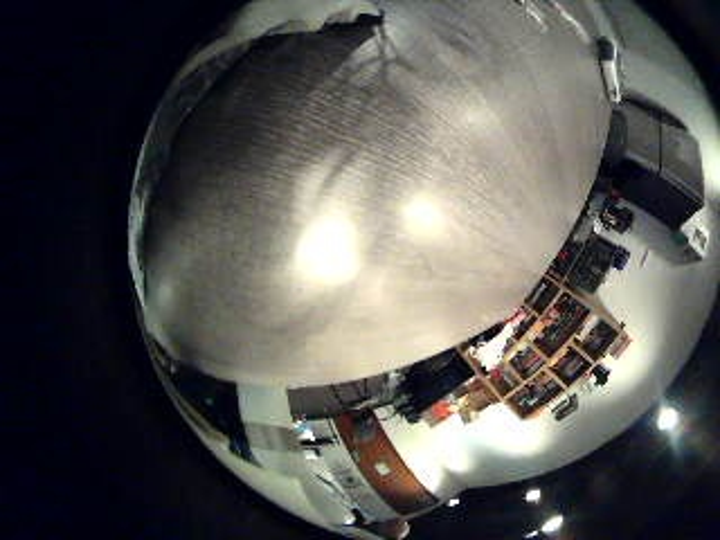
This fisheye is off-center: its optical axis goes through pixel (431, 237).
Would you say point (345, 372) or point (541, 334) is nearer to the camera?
point (345, 372)

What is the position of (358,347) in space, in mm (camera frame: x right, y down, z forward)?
(-68, 102, 132)

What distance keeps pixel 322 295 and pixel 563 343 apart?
2.270 metres

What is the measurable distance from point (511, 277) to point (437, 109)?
25.1cm

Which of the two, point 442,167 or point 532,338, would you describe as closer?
point 442,167

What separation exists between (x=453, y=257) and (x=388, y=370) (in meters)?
0.188

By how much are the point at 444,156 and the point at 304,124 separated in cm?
7.1

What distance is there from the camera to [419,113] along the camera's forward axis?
7.1 centimetres

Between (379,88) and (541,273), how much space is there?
0.466m

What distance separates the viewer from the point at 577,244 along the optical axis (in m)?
1.531

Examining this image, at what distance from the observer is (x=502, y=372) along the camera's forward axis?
169.7 cm

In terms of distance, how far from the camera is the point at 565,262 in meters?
1.540

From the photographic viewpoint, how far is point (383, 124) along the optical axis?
66 mm

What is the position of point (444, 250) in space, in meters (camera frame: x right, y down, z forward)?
(0.010, 0.010, 0.128)

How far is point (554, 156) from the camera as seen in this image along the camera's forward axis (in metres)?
0.157

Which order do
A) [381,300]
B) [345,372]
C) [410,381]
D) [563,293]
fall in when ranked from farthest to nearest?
[410,381], [563,293], [345,372], [381,300]

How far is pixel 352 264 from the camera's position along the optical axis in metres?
0.091

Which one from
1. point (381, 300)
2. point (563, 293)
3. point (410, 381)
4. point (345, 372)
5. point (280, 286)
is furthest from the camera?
point (410, 381)

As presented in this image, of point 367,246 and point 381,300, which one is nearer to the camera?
point 367,246

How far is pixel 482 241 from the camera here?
15.1 cm

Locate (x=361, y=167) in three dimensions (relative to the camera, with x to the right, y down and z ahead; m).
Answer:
(-0.032, -0.032, 0.070)

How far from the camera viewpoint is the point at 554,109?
121 mm

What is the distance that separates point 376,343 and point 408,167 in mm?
156
